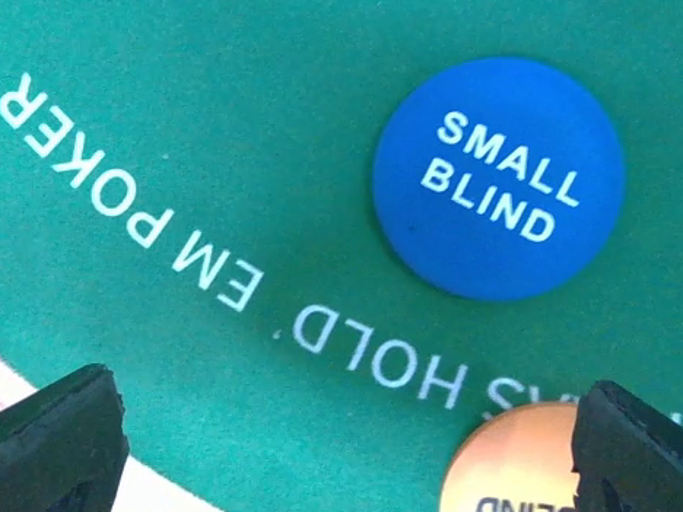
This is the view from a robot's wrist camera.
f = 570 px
To put the orange disc near [510, 486] dead centre, is aiming the camera a bit more to the left the correct fix?
no

If a scanner read this picture from top to bottom, which of the blue disc near [499, 169] or the orange disc near [510, 486] would get scanned last?
the orange disc

